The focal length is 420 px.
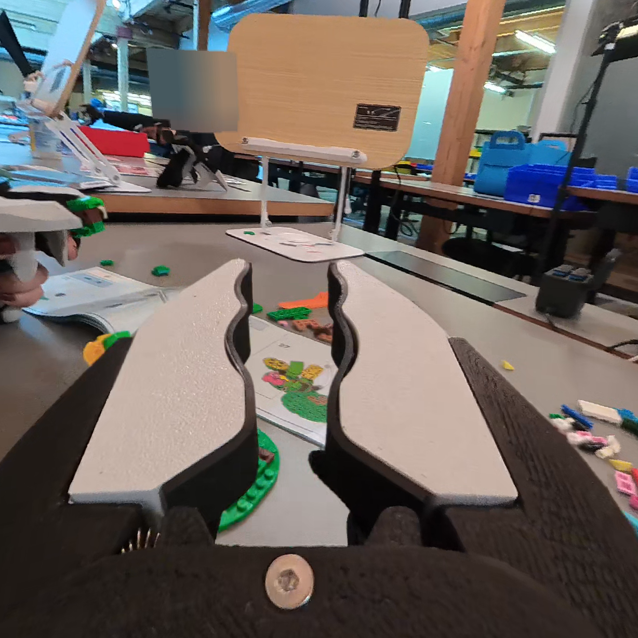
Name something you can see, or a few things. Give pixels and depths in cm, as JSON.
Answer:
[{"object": "wooden book stand", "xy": [323, 95], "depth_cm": 66.6}, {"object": "open instruction booklet", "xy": [291, 387], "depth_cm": 31.0}]

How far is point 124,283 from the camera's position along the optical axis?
17.80 inches

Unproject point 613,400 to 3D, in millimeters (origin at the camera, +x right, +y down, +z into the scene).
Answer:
(241, 64, 369)

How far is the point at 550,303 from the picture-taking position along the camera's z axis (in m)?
0.559

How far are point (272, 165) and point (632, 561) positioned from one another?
351.8 centimetres

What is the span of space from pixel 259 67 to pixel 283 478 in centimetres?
69.4

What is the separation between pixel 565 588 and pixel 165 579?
0.163 ft

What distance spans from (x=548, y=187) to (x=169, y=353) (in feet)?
6.781

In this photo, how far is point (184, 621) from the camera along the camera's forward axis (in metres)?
0.048

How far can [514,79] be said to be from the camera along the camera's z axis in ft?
13.680

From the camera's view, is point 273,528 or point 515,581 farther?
point 273,528

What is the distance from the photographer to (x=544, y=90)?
3602mm

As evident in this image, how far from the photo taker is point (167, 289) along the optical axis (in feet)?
1.382

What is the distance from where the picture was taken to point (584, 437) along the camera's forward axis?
30.0 cm

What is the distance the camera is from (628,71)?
3.158 meters

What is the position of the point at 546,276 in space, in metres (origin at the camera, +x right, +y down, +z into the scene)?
(0.287, -0.059, 0.554)
